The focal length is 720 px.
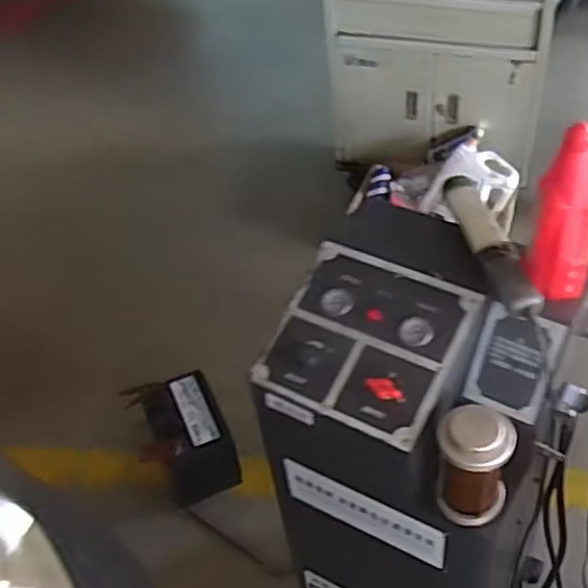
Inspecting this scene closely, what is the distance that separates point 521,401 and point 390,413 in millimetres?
202

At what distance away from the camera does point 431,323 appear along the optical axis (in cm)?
103.8

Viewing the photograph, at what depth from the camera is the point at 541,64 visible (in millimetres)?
2326

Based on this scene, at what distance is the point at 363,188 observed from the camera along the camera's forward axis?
267.4 centimetres

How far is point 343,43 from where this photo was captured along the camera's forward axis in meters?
2.519

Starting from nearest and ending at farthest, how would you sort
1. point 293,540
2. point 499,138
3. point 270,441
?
point 270,441
point 293,540
point 499,138

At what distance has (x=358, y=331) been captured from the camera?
3.510 ft

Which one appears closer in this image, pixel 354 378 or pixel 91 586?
pixel 91 586

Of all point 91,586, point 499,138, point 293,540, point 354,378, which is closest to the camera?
point 91,586

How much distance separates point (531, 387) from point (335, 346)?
0.296 m

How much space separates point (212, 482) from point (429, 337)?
44.18 inches

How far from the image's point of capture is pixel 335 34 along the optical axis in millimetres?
2514

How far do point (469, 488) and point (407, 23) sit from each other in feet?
6.209

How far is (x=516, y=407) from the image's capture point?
1.014m

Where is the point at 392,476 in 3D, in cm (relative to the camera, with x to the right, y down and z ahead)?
(15.4, 28.3, 108.5)

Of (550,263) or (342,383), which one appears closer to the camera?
(550,263)

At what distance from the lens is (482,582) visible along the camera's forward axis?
1.422 metres

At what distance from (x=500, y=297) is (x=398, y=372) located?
0.612ft

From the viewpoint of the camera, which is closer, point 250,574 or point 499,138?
point 250,574

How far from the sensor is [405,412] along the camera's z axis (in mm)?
984

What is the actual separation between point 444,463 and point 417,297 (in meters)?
0.248

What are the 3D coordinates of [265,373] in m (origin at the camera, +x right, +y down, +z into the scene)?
(-0.038, 0.121, 1.095)

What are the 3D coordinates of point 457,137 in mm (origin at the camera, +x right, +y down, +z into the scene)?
(595, -563, 2556)
